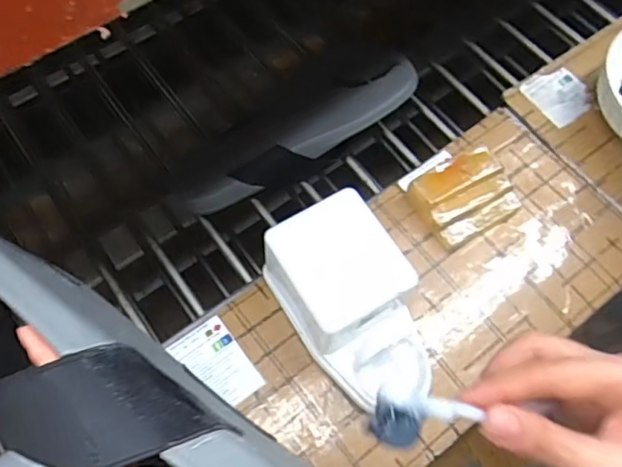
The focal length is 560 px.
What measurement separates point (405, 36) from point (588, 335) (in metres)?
0.69

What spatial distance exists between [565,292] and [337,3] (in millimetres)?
832

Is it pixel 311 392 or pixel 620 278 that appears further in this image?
pixel 620 278

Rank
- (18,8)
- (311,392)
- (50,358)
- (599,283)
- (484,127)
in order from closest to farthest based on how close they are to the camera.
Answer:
(18,8) < (50,358) < (311,392) < (599,283) < (484,127)

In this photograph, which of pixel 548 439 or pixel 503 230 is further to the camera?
pixel 503 230

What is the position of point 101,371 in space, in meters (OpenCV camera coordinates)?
(-0.093, 0.061, 0.243)

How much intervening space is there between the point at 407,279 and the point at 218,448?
28.5 cm

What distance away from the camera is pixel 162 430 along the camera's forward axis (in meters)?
0.23

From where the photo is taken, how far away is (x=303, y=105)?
70.8 centimetres

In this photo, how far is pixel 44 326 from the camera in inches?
9.70

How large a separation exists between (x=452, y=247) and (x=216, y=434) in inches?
16.62

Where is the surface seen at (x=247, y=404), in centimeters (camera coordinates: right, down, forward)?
(-6.1, 16.3, 53.0)

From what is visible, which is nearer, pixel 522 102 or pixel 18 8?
pixel 18 8

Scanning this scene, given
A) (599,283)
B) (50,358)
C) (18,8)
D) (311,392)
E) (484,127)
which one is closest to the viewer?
(18,8)

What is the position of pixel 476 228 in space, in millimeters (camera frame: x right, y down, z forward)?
(175, -5, 605)

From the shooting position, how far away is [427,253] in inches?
23.72

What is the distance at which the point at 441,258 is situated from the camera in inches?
23.63

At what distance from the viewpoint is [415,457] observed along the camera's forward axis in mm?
517

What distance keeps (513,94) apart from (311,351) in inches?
16.37

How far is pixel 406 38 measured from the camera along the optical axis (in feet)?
3.87

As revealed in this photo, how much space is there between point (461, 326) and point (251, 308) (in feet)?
0.69

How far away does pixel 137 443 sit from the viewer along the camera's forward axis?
0.23m

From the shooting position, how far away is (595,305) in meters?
0.59
